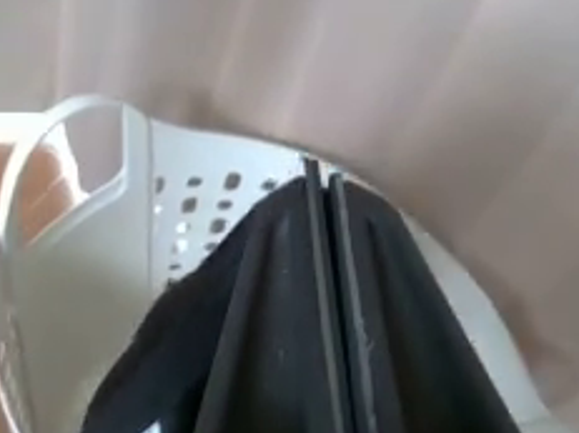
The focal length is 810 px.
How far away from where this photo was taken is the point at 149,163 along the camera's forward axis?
0.666 m

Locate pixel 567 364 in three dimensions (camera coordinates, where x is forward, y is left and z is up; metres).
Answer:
(0.763, -0.259, -0.139)

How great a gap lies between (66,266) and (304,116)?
0.785 ft

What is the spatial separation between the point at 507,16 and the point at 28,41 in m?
0.561

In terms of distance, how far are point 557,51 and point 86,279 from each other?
0.425 meters

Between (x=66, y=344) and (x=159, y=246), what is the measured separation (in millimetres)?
126

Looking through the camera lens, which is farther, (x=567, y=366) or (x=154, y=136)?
(x=567, y=366)

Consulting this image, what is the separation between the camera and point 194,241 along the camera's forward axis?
2.542 feet

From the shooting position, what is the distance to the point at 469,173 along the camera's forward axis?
2.199 feet

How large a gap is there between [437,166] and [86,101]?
29.1 cm

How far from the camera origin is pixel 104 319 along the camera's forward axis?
0.787 metres

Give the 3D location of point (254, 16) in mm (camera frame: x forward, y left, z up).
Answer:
(707, 31, 172)

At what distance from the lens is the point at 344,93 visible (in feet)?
2.220

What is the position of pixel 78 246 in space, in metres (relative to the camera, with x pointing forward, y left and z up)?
(0.672, 0.176, -0.026)

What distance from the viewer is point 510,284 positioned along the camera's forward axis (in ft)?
2.403

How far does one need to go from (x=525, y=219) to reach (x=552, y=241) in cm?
2.9

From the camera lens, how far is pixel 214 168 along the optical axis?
703 mm

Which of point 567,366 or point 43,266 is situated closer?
point 43,266

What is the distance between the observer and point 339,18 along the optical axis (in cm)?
62.2

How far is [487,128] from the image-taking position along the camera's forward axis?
63.3 centimetres
